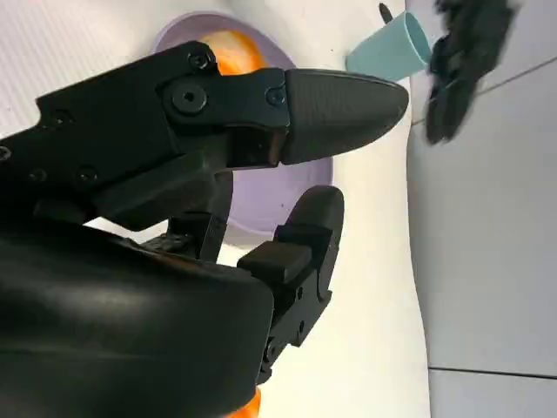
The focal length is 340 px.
<question>Pick the nearer of the spot at pixel 81,169 and the spot at pixel 335,303.</question>
<answer>spot at pixel 81,169</answer>
<question>Work out how far the spot at pixel 498,22 is from the camera's viewpoint. In inches, please. Just the number.</question>
<answer>9.1</answer>
<question>The spot at pixel 479,24 and the spot at pixel 174,34: which of them is farther from the lens?</question>
<answer>spot at pixel 174,34</answer>
<question>How far away from the viewer does the spot at pixel 231,48 sit (inches)? Just the number.</question>
<answer>12.6</answer>
<question>Please tell me the depth of the spot at pixel 227,57 as seen from the camera. In inches, please. Just the number.</question>
<answer>12.3</answer>
